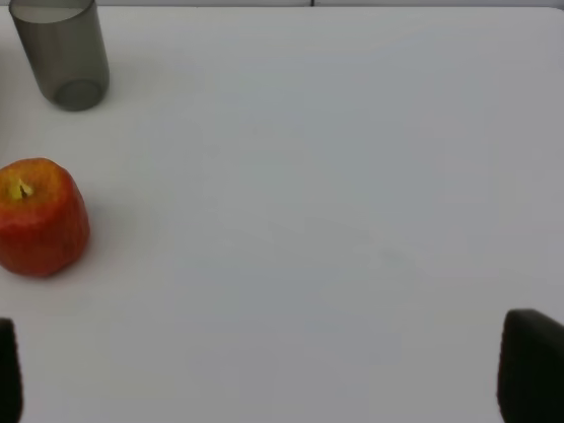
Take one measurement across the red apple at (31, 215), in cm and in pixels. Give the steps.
Real size ≈ 7.7 cm
Edges: (5, 168), (60, 268)
Size in the image = √((60 − 5)² + (268 − 168)²) = 114 px
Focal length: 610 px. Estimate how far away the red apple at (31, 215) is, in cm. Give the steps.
Distance from the camera = focal length × real size / size in the image = 610 × 7.7 / 114 = 41.2 cm
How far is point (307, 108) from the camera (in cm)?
54.3
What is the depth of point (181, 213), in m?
0.47
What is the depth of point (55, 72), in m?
0.51
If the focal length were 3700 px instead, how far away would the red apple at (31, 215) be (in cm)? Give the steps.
Distance from the camera = focal length × real size / size in the image = 3700 × 7.7 / 114 = 249.9 cm
